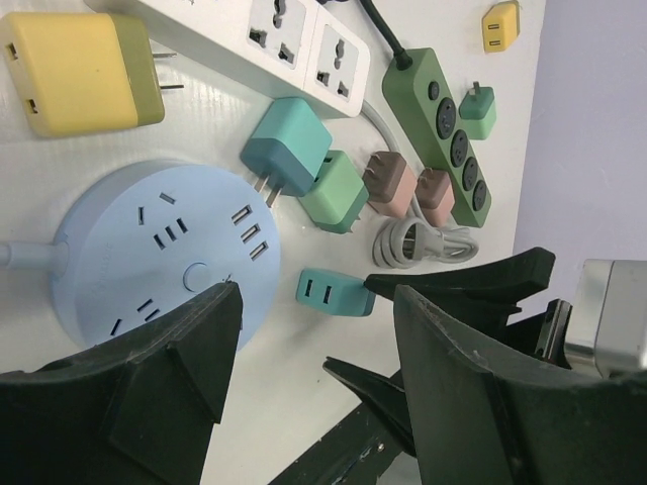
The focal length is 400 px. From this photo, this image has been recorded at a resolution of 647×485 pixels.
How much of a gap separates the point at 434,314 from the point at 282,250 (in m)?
0.174

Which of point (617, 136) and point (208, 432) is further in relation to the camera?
point (617, 136)

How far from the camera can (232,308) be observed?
0.441ft

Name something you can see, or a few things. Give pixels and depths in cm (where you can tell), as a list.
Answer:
- grey cable coil (425, 243)
- white power strip (273, 39): 19.5 cm
- green power strip (445, 131): 35.4 cm
- round strip (151, 253): 16.9 cm

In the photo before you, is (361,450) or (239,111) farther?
(361,450)

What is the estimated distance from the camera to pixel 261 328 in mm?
269

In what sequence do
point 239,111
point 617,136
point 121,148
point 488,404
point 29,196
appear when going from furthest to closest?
point 617,136, point 239,111, point 121,148, point 29,196, point 488,404

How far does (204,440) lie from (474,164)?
1.292ft

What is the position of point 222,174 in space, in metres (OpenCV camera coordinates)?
(-0.050, -0.035, 0.190)

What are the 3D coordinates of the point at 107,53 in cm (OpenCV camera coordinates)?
(-8.1, -7.1, 14.4)

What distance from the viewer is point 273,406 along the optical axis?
295mm

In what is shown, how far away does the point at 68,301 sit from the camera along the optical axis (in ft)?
0.503

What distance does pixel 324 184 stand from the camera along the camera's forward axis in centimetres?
25.2

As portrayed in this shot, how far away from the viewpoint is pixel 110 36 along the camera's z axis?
5.67 inches

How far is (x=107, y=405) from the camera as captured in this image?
6.2 centimetres

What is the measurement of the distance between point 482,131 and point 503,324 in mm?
285

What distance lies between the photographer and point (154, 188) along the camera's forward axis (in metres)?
0.165

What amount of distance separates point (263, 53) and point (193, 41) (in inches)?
1.31
